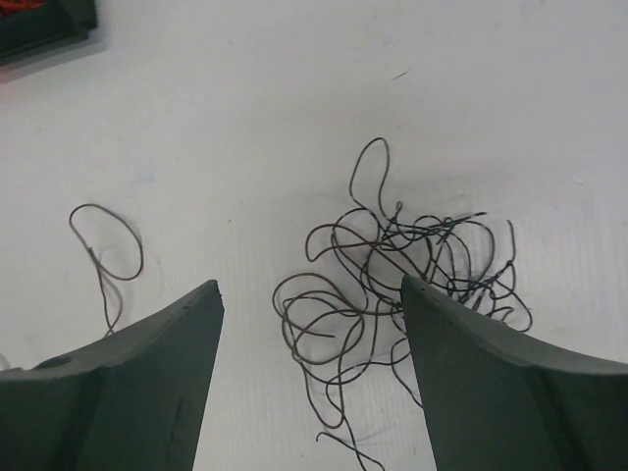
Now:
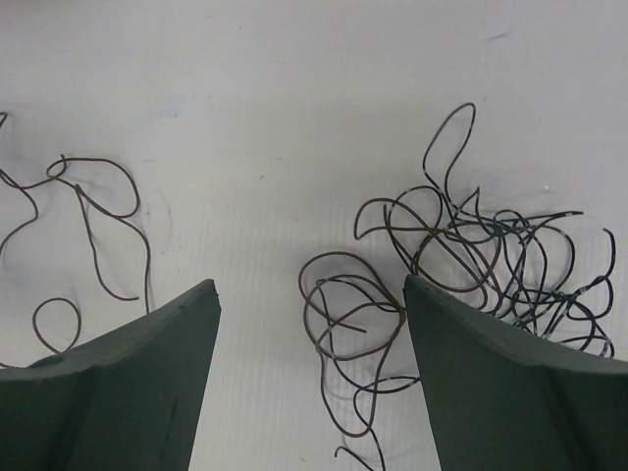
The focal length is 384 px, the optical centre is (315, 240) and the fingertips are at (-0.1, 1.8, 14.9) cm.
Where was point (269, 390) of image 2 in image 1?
[264, 399]
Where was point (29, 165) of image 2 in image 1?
[47, 237]
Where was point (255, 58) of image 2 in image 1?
[208, 122]
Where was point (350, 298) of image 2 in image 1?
[317, 310]
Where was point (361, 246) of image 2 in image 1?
[317, 266]
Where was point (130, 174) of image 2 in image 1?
[133, 229]
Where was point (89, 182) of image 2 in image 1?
[100, 242]
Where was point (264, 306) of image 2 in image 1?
[248, 328]
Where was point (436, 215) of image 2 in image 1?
[374, 230]
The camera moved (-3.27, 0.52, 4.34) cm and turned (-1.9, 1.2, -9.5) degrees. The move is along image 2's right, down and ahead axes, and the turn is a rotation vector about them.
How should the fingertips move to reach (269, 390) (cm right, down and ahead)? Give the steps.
Match in image 1: (264, 399)
Lens distortion: small
Without the rotation = (264, 399) rotated by (1.9, -1.2, 9.5) degrees = (232, 374)
Disparity in x = 232 - 269 = -37 px
Pixels from centre = 232 - 315 = -83 px
Depth = (focal length * move right - pixels from centre * move ahead) / disparity = (384 * (-3.27) - (-83) * 4.34) / (-37) = (-1255.68 - (-360.22)) / (-37) = -895.46 / (-37) = 24.2 cm
Right of the camera = (x - centre x) * depth / focal length = (269 - 315) * 24.2 / 384 = -2.9 cm
Down from the camera = (y - centre y) * depth / focal length = (390 - 240) * 24.2 / 384 = 9.5 cm
Offset = (right, down, depth) - fingertips = (-2.9, 9.5, 24.2) - (-0.1, 1.8, 14.9) = (-2.8, 7.7, 9.3) cm
Between the fingers? no
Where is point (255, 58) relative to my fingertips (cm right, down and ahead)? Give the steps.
Match in image 1: (208, 122)
Lens distortion: small
Without the rotation = (208, 122) rotated by (1.9, -1.2, 9.5) degrees = (220, 90)
Disparity in x = 220 - 255 = -35 px
Pixels from centre = 220 - 315 = -95 px
Depth = (focal length * move right - pixels from centre * move ahead) / disparity = (384 * (-3.27) - (-95) * 4.34) / (-35) = (-1255.68 - (-412.3)) / (-35) = -843.38 / (-35) = 24.1 cm
Right of the camera = (x - centre x) * depth / focal length = (255 - 315) * 24.1 / 384 = -3.8 cm
Down from the camera = (y - centre y) * depth / focal length = (58 - 240) * 24.1 / 384 = -11.4 cm
Offset = (right, down, depth) - fingertips = (-3.8, -11.4, 24.1) - (-0.1, 1.8, 14.9) = (-3.7, -13.2, 9.2) cm
Between the fingers? no
